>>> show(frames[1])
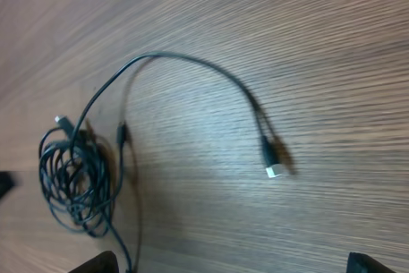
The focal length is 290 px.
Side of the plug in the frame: right.
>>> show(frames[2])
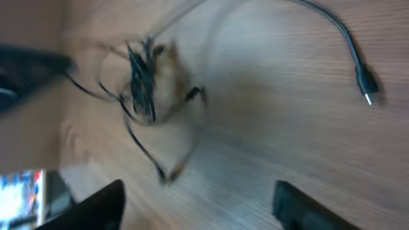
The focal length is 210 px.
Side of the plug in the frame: right.
